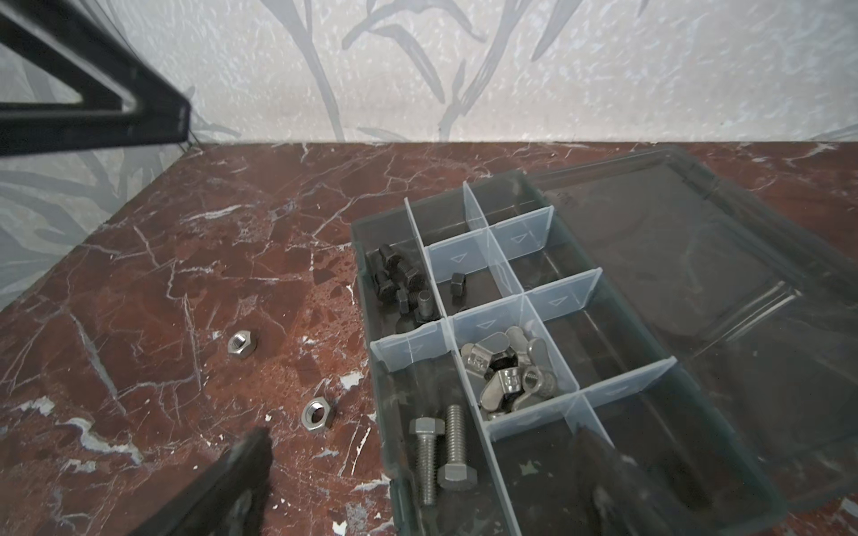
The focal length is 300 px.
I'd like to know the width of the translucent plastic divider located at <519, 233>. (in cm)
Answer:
5.3 cm.
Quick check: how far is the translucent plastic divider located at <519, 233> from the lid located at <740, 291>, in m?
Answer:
0.191 m.
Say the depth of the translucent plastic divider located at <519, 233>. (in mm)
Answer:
294 mm.
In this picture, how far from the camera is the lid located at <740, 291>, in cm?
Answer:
26.3 cm.
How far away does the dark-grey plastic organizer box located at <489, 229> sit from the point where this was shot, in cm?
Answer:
27.5 cm.
